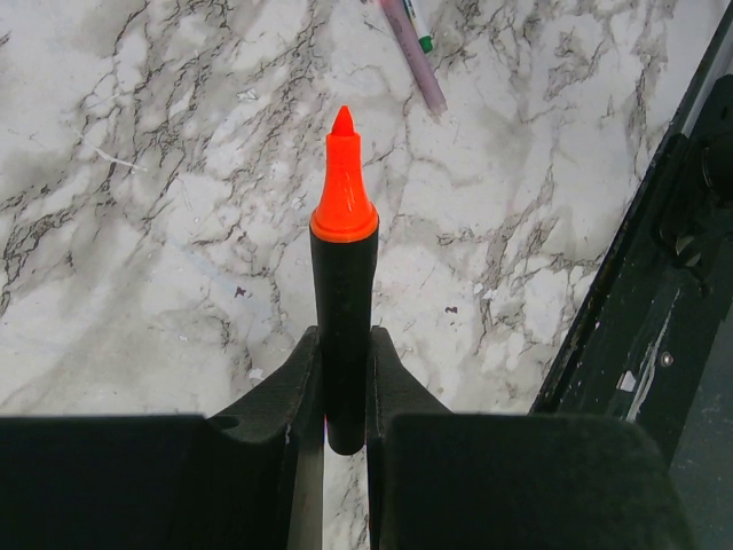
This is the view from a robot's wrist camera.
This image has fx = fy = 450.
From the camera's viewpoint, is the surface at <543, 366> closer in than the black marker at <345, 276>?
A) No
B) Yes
A
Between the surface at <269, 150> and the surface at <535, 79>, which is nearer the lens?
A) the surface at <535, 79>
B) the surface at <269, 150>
B
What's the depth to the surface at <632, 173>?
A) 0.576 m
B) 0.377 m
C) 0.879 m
B
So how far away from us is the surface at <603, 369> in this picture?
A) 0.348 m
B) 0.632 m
A
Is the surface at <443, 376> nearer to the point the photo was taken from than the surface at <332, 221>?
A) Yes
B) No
B
